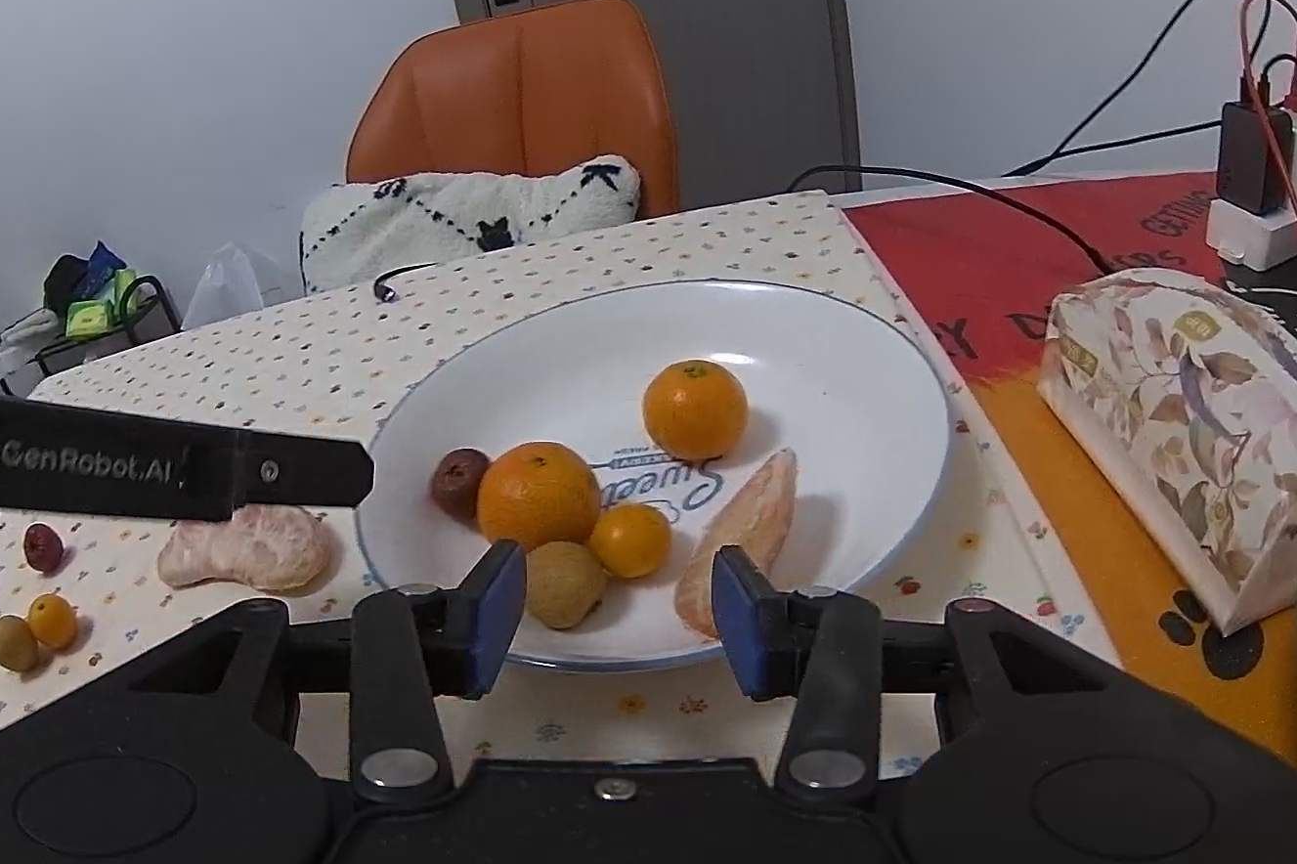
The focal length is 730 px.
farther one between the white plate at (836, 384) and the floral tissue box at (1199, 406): white plate
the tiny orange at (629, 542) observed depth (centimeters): 22
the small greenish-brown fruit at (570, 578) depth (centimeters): 21
